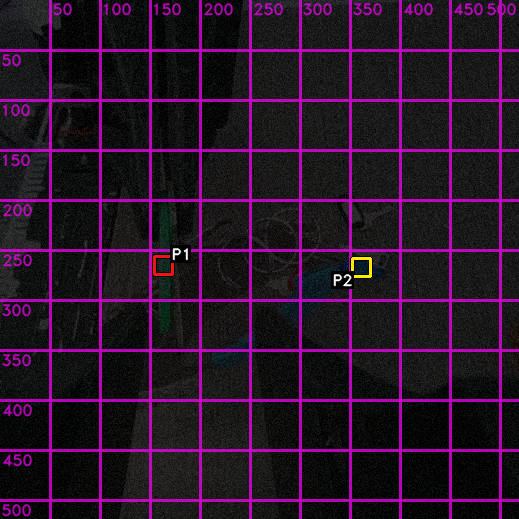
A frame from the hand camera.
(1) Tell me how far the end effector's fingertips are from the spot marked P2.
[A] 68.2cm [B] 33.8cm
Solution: B
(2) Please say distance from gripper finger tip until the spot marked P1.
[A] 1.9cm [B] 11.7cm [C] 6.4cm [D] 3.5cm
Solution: D
